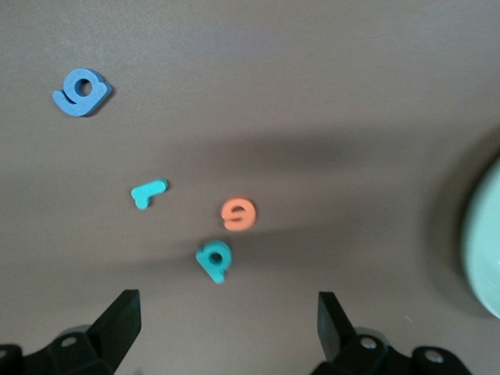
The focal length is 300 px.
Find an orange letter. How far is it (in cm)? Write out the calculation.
Pixel: (238, 212)
Edge pixels: (221, 214), (255, 214)
Apparent span = 255 - 221 = 34 px
True span: about 2.6 cm
Depth = focal length * true span / apparent span = 300 * 2.6 / 34 = 22.9 cm
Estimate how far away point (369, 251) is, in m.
0.256
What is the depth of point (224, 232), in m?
0.241
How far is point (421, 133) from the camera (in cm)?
23.1
